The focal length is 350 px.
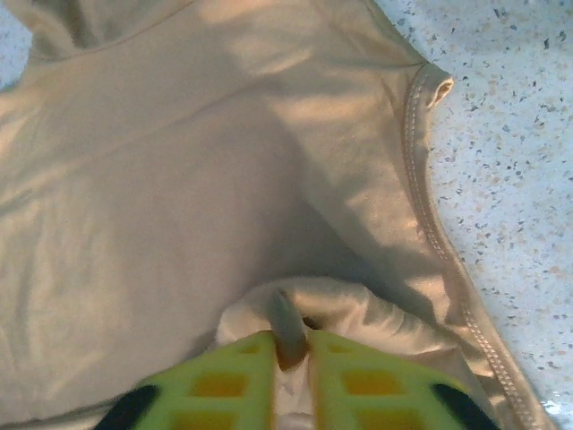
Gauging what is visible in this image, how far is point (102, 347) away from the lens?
0.775 feet

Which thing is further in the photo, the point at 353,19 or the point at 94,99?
the point at 94,99

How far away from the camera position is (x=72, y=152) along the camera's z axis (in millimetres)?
235

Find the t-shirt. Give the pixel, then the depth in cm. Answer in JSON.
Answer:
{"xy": [180, 180], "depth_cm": 21.3}

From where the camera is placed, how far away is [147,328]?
0.226 metres

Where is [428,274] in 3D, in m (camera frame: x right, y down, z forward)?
(0.071, 0.028, 0.178)

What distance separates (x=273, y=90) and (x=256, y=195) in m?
0.059

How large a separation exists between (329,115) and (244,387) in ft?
0.501

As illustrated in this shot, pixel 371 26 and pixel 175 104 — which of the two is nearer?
pixel 371 26

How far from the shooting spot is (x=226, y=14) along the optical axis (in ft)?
0.657

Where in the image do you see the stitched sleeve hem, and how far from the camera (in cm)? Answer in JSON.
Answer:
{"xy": [430, 90], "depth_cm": 16.9}

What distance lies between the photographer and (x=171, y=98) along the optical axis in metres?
0.212

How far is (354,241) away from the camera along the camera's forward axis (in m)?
0.187

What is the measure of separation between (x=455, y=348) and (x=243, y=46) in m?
0.197

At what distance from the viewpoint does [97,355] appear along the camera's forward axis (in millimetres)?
238

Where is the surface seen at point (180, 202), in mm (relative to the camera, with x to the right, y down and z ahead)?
(-66, -10, 214)

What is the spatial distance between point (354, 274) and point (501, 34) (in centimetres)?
13.6

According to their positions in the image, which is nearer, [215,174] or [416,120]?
[416,120]

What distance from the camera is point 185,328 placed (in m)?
0.218
